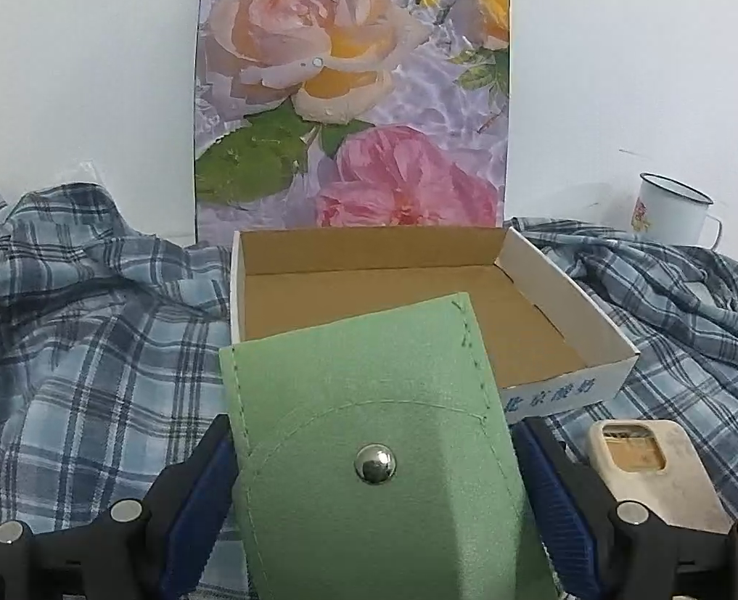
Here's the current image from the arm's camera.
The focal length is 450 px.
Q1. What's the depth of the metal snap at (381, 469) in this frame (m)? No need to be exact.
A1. 0.10 meters

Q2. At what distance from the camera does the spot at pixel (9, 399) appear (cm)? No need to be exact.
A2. 21 centimeters

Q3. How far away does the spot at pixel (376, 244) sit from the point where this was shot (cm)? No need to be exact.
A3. 37 centimeters

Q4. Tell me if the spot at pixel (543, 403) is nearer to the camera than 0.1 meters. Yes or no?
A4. no

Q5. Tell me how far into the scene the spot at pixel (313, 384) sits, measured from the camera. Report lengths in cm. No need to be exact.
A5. 11 centimeters

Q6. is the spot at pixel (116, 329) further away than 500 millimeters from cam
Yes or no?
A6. no

